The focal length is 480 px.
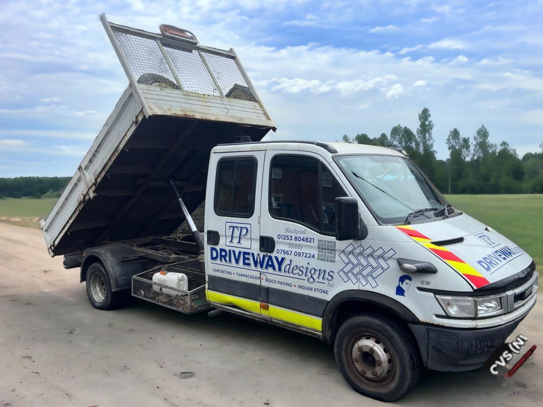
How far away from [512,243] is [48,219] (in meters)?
6.87

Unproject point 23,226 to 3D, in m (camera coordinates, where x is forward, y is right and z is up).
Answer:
(18.14, -9.33, -0.85)

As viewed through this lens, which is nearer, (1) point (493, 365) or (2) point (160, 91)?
(1) point (493, 365)

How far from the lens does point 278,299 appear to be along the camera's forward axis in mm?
5010

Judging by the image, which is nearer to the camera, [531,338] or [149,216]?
[531,338]

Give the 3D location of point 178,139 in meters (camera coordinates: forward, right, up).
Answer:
(6.62, -1.29, 0.89)

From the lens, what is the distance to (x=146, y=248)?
7754mm

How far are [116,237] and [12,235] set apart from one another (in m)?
8.73

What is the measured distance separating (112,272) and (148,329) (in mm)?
1143

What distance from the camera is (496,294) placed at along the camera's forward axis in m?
3.94

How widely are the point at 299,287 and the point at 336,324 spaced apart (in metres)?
0.50

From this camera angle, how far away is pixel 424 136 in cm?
1526

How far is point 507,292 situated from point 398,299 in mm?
914

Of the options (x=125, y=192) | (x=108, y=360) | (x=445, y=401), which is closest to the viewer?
(x=445, y=401)

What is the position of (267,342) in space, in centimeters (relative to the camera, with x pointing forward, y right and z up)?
(579, -5, -168)

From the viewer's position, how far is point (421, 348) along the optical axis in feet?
13.1

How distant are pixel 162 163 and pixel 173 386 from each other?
3.37 metres

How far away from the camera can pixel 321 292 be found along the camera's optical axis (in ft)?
15.1

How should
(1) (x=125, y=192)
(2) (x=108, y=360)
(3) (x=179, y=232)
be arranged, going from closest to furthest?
(2) (x=108, y=360) → (1) (x=125, y=192) → (3) (x=179, y=232)

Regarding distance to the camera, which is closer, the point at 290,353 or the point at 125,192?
the point at 290,353

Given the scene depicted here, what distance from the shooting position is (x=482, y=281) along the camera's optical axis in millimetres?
3846

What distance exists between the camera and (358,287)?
4292mm

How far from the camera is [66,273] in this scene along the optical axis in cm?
1010
